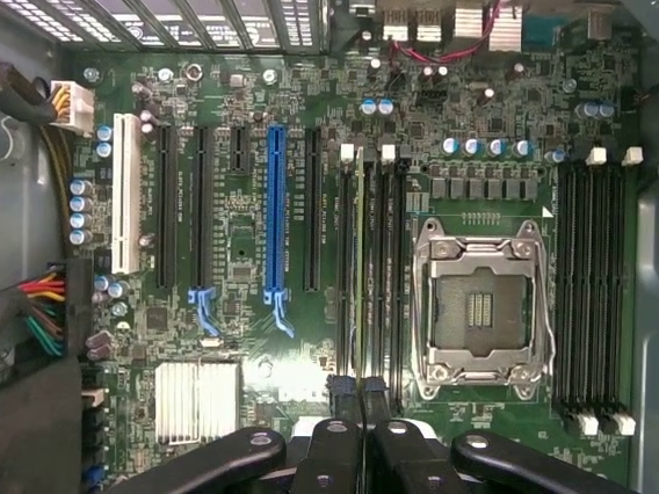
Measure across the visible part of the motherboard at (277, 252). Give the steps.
True size ≈ 31.6 cm
Opposite edges: (79, 251), (633, 255)
Size in pixels = √((633 - 79)² + (255 - 251)²) = 554 px
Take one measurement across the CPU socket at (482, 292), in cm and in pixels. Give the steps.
True size ≈ 8.3 cm
Opposite edges: (482, 237), (482, 384)
Size in pixels = 384 - 237 = 147 px
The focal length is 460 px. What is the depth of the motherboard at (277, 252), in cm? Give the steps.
Depth = focal length × true size / size in pixels = 460 × 31.6 / 554 = 26.2 cm
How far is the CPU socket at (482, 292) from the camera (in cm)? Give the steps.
Depth = focal length × true size / size in pixels = 460 × 8.3 / 147 = 26.0 cm
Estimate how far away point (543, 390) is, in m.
0.26
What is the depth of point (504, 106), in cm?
26.0
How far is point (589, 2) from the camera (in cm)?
23.0
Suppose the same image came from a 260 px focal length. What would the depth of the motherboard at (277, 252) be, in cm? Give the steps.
Depth = focal length × true size / size in pixels = 260 × 31.6 / 554 = 14.8 cm
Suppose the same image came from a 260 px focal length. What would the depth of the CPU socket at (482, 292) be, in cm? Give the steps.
Depth = focal length × true size / size in pixels = 260 × 8.3 / 147 = 14.7 cm
